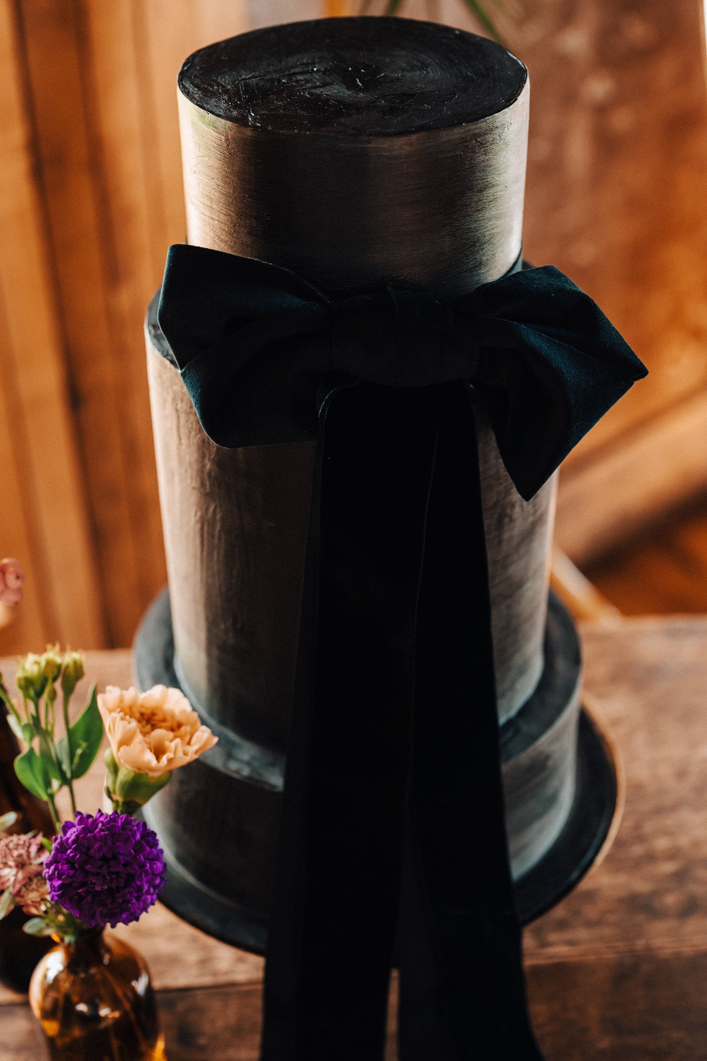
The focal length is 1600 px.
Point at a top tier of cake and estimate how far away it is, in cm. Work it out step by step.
Location: (357, 152)
Endpoints: (182, 129), (523, 174)
Apparent size = √((523 - 182)² + (174 - 129)²) = 344 px
Physical size ≈ 14.8 cm
Distance = focal length · physical size / apparent size = 1600 · 14.8 / 344 = 68.8 cm
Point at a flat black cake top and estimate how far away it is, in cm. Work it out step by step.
Location: (353, 77)
Endpoints: (178, 81), (525, 74)
Apparent size = √((525 - 178)² + (81 - 74)²) = 347 px
Physical size ≈ 15.3 cm
Distance = focal length · physical size / apparent size = 1600 · 15.3 / 347 = 70.5 cm
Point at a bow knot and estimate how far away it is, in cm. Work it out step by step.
Location: (402, 338)
Endpoints: (332, 329), (477, 350)
Apparent size = √((477 - 332)² + (350 - 329)²) = 147 px
Physical size ≈ 6.1 cm
Distance = focal length · physical size / apparent size = 1600 · 6.1 / 147 = 66.4 cm
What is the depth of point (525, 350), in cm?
66.9
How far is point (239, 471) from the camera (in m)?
0.73
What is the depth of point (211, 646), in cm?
79.8
